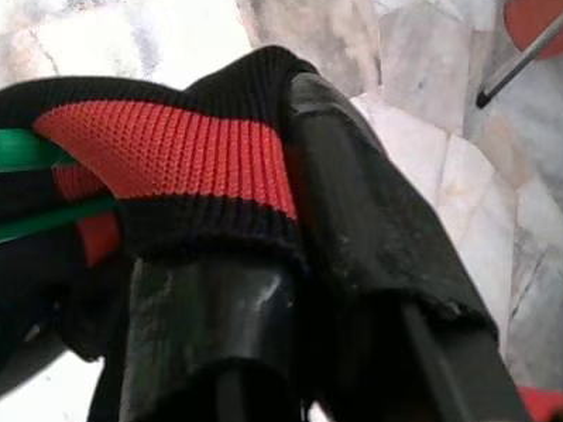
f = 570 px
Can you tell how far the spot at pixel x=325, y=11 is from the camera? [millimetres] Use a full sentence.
The camera is separated from the spot at pixel x=325, y=11 by 1105 mm.
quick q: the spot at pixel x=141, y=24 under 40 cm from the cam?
No.
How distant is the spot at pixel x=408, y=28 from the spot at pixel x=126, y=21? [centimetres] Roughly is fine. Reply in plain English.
Straight-line distance, the spot at pixel x=126, y=21 to the spot at pixel x=408, y=28: 65 cm.
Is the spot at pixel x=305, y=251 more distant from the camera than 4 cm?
Yes.
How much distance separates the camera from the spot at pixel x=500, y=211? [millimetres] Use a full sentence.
The camera is separated from the spot at pixel x=500, y=211 by 1272 mm.
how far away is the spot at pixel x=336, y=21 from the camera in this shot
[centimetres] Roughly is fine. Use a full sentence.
The spot at pixel x=336, y=21 sits 112 cm from the camera.
